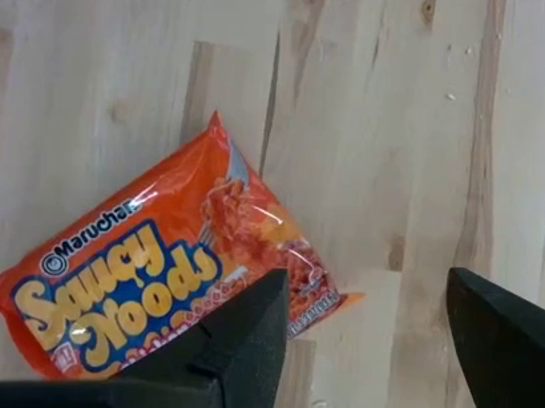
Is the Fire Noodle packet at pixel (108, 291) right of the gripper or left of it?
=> left
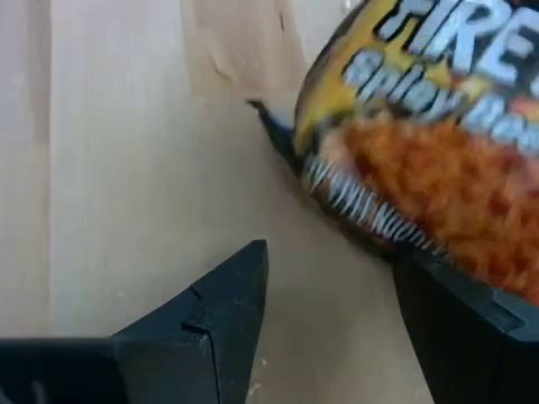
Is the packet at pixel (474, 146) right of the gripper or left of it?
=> right
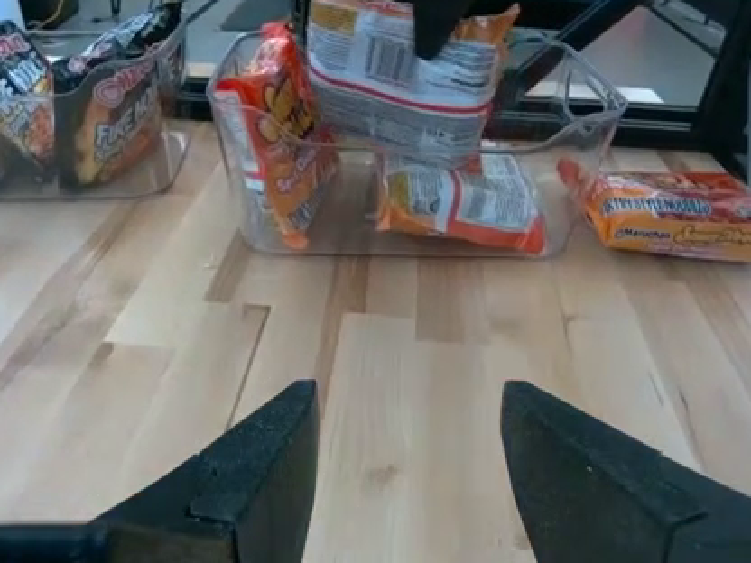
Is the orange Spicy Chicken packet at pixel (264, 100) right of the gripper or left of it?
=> left
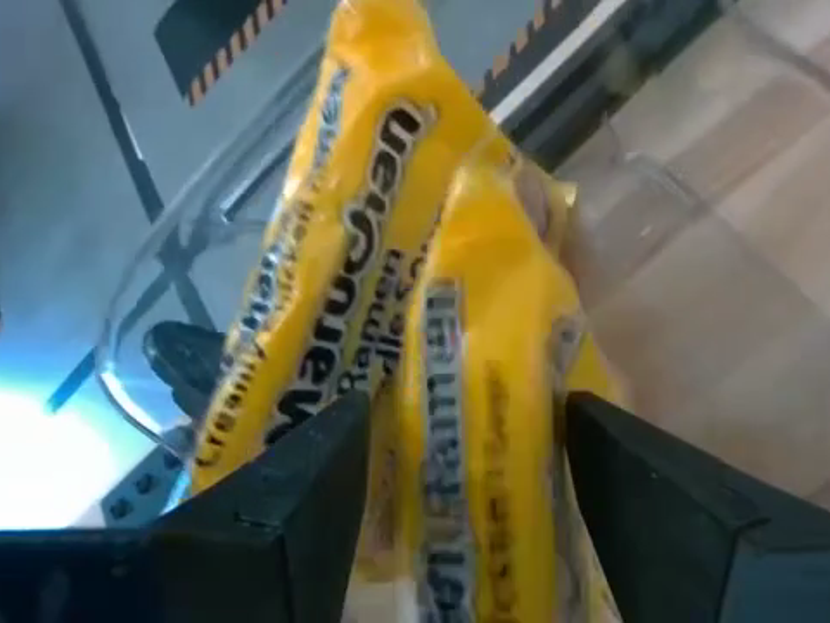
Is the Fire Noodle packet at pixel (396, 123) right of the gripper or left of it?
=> left
